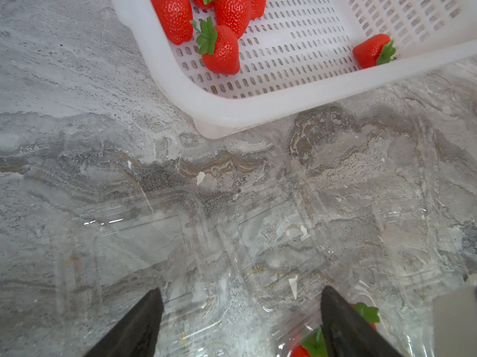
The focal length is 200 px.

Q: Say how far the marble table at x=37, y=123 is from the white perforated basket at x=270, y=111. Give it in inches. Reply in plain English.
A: The 3D distance between the marble table at x=37, y=123 and the white perforated basket at x=270, y=111 comes to 7.4 inches.
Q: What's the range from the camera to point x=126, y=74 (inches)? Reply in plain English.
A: Point x=126, y=74 lies at roughly 7.7 inches from the camera.
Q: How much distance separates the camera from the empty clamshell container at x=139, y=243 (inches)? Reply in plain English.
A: Relative to the camera, the empty clamshell container at x=139, y=243 sits at a depth of 6.4 inches.
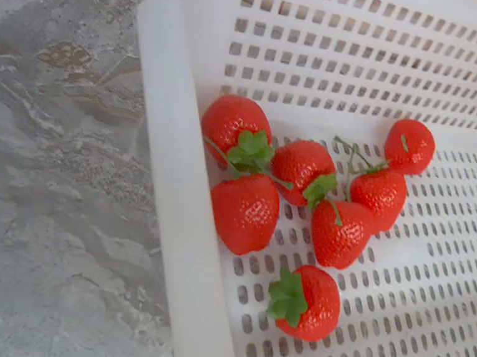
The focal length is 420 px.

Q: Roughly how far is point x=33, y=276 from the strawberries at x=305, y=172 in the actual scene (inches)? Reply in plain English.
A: The distance of point x=33, y=276 from the strawberries at x=305, y=172 is about 5.6 inches.
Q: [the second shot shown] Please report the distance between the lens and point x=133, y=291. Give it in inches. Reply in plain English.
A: Point x=133, y=291 sits 9.2 inches from the camera.
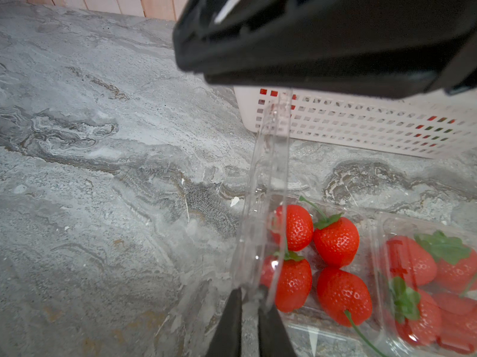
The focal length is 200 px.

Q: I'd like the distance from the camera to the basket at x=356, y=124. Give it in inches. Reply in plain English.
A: The distance from the camera to the basket at x=356, y=124 is 8.4 inches.
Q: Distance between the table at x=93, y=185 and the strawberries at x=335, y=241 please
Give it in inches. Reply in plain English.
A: The table at x=93, y=185 and the strawberries at x=335, y=241 sit about 9.5 inches from each other.
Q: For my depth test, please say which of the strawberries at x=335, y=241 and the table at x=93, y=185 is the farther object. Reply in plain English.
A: Between the table at x=93, y=185 and the strawberries at x=335, y=241, the one that lies farther from the camera is the table.
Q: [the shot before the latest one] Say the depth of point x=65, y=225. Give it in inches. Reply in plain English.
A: The range from the camera to point x=65, y=225 is 9.5 inches.
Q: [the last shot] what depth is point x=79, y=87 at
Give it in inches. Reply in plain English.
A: The camera sees point x=79, y=87 at a depth of 11.7 inches.
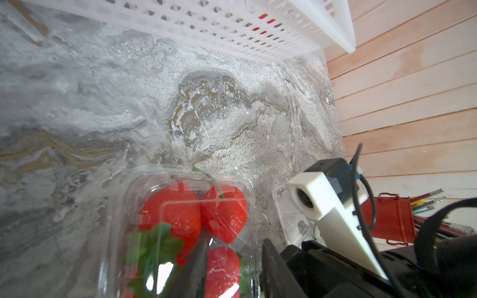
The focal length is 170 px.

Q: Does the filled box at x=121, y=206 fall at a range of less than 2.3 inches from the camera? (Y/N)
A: N
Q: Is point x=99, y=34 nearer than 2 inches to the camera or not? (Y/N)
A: N
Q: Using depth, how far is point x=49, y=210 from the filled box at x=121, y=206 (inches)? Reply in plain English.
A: Between point x=49, y=210 and the filled box at x=121, y=206, the distance is 1.3 inches.
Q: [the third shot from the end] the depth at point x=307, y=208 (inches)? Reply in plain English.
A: The distance from the camera to point x=307, y=208 is 10.7 inches.
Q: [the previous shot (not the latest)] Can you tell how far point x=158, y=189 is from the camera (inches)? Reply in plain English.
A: The camera's distance to point x=158, y=189 comes out to 8.6 inches.
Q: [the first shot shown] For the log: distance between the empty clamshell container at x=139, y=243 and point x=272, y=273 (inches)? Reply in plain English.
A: The direct distance between the empty clamshell container at x=139, y=243 and point x=272, y=273 works out to 4.7 inches.
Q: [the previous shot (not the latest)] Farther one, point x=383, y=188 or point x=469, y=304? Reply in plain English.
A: When point x=383, y=188 and point x=469, y=304 are compared by camera distance, the farther is point x=383, y=188.
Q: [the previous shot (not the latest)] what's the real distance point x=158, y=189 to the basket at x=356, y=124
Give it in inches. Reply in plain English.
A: A straight line from point x=158, y=189 to the basket at x=356, y=124 would be 8.9 inches long.
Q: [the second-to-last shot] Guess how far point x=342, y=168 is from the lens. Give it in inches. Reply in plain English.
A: The camera is separated from point x=342, y=168 by 9.5 inches.
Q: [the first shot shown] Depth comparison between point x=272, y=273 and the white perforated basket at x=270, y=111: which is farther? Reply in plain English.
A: Of the pair point x=272, y=273 and the white perforated basket at x=270, y=111, the one farther out is point x=272, y=273.
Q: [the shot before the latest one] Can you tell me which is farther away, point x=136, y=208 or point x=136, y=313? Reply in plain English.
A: Of the two, point x=136, y=208 and point x=136, y=313, the farther is point x=136, y=208.
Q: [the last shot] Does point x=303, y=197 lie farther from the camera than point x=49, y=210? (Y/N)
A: Y
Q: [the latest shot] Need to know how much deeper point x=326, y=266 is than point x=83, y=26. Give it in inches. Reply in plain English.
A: The offset in depth of point x=326, y=266 relative to point x=83, y=26 is 1.2 inches.
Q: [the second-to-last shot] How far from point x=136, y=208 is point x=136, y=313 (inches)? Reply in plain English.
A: Straight-line distance, point x=136, y=313 to point x=136, y=208: 3.4 inches.
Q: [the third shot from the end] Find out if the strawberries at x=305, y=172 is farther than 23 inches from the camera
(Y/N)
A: N
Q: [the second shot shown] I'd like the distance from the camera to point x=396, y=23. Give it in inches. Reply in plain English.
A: The range from the camera to point x=396, y=23 is 9.7 inches.
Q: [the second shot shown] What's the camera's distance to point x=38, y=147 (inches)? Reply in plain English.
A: Measured from the camera, point x=38, y=147 is 10.1 inches away.
